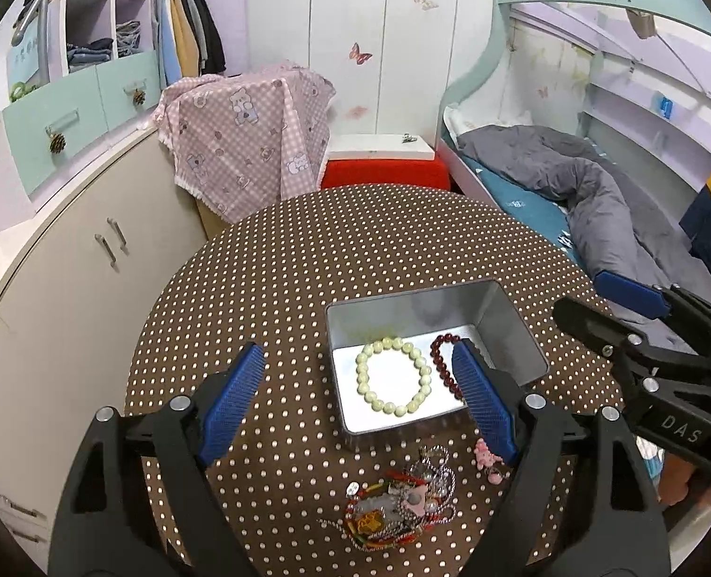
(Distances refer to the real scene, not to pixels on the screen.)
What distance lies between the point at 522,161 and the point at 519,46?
2.895 feet

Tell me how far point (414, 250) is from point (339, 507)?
278 mm

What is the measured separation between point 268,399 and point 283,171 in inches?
32.15

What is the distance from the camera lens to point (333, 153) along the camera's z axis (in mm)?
1319

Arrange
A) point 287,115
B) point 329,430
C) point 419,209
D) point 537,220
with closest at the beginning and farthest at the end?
point 329,430 → point 419,209 → point 287,115 → point 537,220

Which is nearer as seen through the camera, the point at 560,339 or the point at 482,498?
the point at 482,498

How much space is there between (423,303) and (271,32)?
160.2 cm

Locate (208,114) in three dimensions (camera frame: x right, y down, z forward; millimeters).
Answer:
(-490, -565, 745)

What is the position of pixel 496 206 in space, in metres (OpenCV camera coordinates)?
(0.546, -0.313, 1.002)

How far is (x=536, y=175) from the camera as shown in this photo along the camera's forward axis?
3.217ft

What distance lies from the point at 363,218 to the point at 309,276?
4.84 inches

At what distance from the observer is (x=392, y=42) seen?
1.108 metres

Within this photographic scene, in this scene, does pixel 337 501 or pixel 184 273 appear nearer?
pixel 337 501

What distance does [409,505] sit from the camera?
149 millimetres

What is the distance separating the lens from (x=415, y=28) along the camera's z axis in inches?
40.85

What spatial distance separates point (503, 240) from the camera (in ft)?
1.161

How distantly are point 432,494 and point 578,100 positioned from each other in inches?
91.24

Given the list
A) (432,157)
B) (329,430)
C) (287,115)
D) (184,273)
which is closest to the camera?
(329,430)

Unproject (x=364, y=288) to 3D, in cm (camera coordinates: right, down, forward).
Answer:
(0.9, 0.0, 29.6)

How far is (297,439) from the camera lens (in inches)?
7.65

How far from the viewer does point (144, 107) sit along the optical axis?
2.161 ft

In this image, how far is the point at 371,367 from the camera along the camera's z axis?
23.4 centimetres

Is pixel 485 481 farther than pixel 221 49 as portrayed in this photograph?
No
